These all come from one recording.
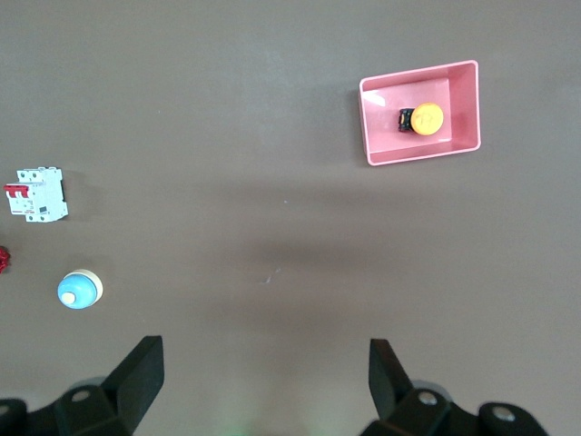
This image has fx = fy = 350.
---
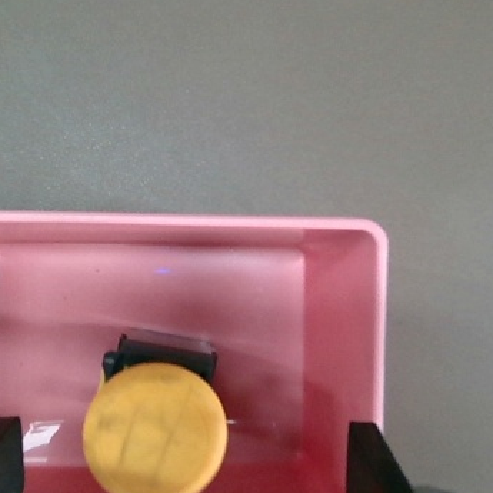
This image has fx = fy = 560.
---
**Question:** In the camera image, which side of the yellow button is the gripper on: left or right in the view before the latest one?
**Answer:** Left.

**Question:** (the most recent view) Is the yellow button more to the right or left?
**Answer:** Left.

